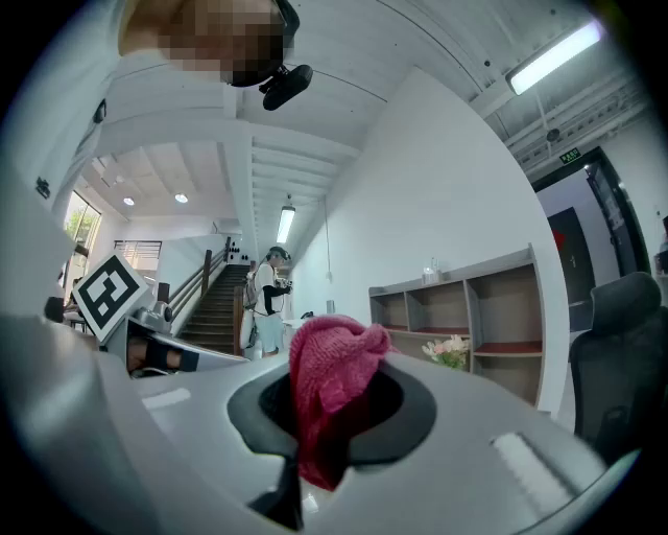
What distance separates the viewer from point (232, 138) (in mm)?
1117

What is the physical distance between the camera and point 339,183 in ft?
6.511

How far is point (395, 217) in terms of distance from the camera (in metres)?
1.047

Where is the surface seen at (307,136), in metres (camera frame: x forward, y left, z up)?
(1.257, 0.245, 1.252)

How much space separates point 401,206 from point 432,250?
397 millimetres

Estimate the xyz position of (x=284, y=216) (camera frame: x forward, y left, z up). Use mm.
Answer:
(2284, 738, 752)

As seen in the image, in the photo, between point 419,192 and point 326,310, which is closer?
point 419,192

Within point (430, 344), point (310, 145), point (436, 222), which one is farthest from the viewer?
point (310, 145)

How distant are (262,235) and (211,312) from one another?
7.178 ft

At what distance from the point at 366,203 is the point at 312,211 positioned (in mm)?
1669

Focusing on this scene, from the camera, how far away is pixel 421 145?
79.5 cm

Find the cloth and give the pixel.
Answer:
(326,397)

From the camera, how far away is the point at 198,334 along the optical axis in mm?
2355

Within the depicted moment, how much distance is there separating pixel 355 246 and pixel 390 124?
1.165 m

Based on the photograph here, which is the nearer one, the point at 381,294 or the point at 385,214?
the point at 381,294

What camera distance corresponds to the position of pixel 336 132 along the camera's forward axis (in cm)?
135.1

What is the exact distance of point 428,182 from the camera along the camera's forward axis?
77.9cm

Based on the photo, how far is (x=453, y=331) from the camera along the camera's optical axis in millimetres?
563
